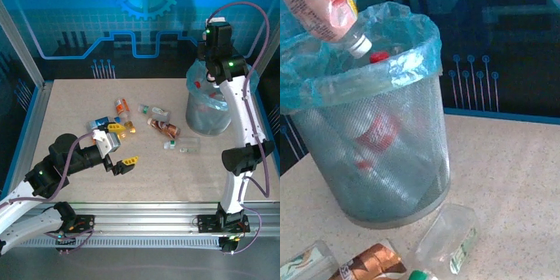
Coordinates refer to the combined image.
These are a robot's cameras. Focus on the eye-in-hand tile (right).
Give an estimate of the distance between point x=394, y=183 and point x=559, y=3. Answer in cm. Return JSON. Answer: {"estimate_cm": 45.5}
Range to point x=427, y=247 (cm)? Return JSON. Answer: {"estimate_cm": 50.5}
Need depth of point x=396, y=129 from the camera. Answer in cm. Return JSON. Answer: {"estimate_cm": 49.6}
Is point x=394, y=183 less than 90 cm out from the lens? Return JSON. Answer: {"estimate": true}
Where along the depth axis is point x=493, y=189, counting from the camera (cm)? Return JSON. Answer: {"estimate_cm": 62.0}
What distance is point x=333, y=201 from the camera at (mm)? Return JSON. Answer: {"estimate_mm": 690}
